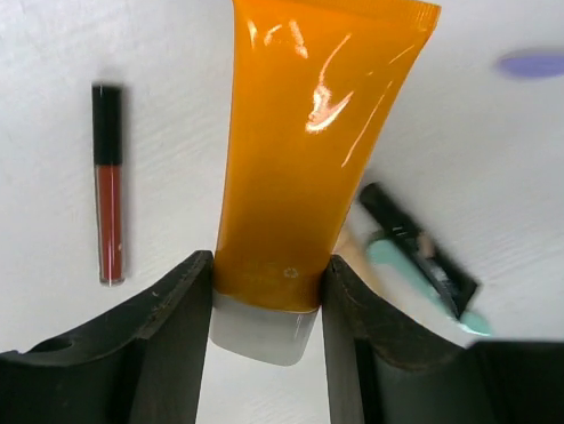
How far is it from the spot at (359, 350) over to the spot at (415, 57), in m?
About 0.062 m.

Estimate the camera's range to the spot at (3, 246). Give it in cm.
Depth: 23.4 cm.

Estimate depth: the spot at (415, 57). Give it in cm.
9.6 cm, roughly.

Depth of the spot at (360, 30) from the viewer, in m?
The spot at (360, 30) sits about 0.093 m away.

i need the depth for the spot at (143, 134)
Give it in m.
Close to 0.221 m.

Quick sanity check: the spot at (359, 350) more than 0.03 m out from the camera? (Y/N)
Y

